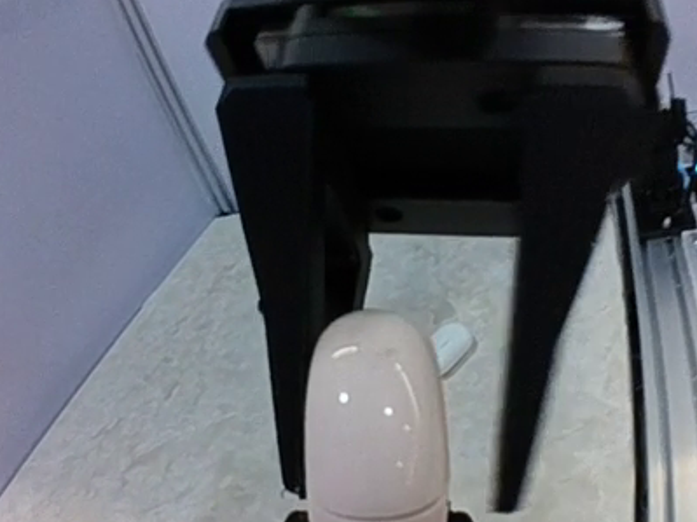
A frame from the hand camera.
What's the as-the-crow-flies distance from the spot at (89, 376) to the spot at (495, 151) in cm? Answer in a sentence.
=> I get 79.4 centimetres.
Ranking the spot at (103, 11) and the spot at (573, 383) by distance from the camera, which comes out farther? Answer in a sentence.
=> The spot at (103, 11), it's more distant.
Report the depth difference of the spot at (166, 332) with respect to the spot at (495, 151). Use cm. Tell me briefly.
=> 68.4 centimetres more distance.
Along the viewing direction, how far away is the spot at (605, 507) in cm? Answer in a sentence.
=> The camera is 37.9 centimetres from the spot at (605, 507).
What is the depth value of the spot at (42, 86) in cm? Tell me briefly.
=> 79.4 centimetres.
